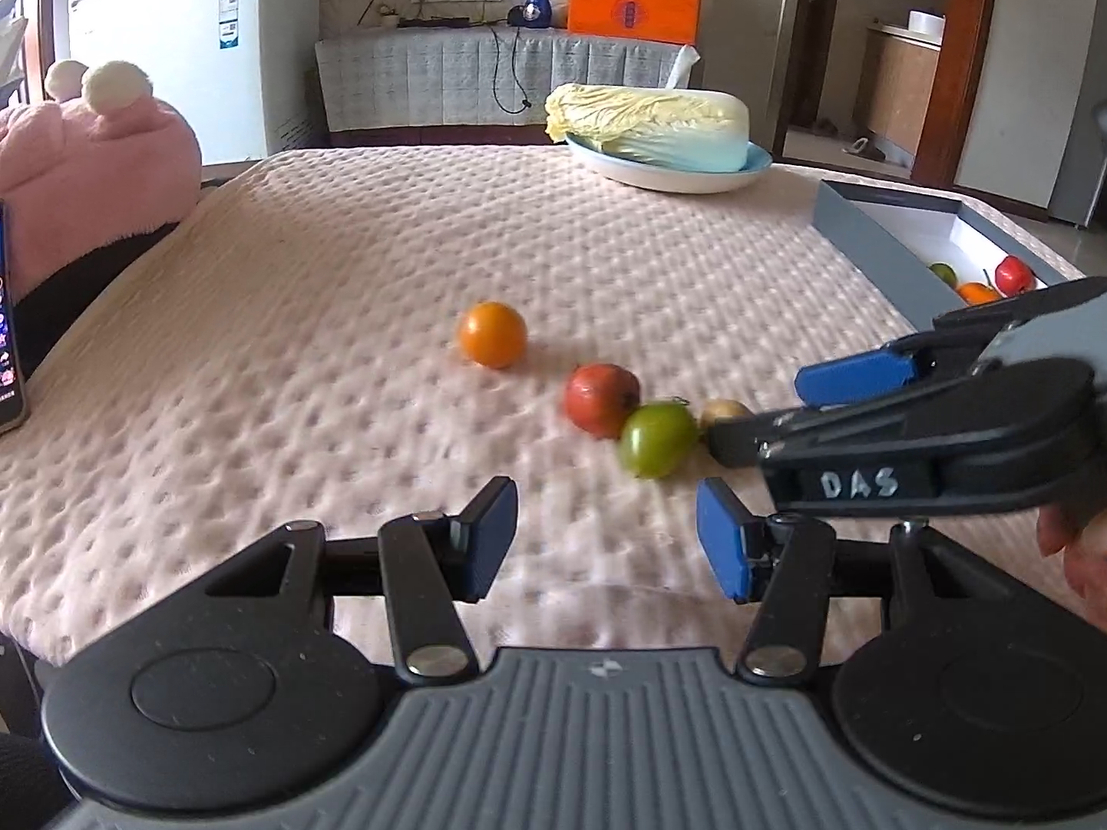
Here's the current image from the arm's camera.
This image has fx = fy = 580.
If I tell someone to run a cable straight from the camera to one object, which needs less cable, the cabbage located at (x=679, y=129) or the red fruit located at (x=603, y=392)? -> The red fruit
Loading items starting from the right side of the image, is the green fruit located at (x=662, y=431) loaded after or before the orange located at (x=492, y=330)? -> Before
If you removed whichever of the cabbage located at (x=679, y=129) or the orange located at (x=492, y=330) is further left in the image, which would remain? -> The cabbage
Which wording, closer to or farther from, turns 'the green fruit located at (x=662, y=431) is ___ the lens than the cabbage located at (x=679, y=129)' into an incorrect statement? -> Farther from
